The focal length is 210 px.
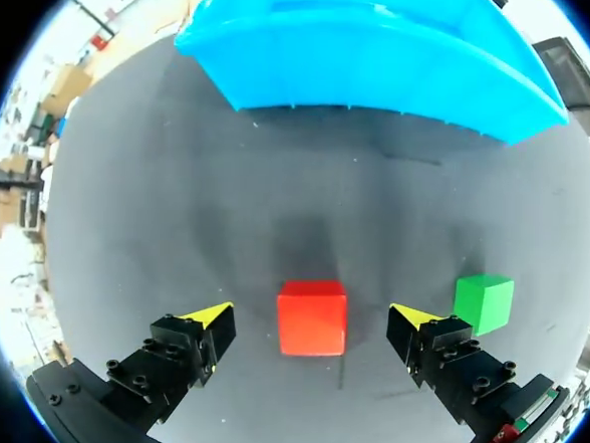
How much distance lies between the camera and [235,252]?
0.117 m

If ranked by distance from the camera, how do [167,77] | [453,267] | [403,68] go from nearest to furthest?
[403,68]
[453,267]
[167,77]

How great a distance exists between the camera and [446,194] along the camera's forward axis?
10.6cm

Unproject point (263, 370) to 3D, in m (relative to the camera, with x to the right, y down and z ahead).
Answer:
(-0.022, 0.096, 0.112)

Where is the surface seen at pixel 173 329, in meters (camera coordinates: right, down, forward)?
(-0.047, 0.040, 0.063)

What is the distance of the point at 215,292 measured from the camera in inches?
4.63

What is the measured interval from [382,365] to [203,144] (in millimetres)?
184

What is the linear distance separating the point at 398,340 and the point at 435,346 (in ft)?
0.106

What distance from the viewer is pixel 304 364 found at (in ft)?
0.359

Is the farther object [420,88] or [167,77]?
[167,77]

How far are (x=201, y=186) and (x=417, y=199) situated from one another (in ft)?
0.427

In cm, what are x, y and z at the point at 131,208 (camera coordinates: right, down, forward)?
(-12.6, -1.1, 12.7)

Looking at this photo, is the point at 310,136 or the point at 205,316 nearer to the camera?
the point at 205,316

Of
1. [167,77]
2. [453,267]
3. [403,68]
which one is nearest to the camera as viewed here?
[403,68]

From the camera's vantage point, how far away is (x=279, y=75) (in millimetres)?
89

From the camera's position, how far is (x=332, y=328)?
0.082 m

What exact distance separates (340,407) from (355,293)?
9.3 centimetres

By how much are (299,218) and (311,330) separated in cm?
5.8

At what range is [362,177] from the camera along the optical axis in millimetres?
112

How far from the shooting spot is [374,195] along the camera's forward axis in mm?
111

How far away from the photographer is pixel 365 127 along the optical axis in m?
0.113

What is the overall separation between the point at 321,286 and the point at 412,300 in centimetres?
5.9
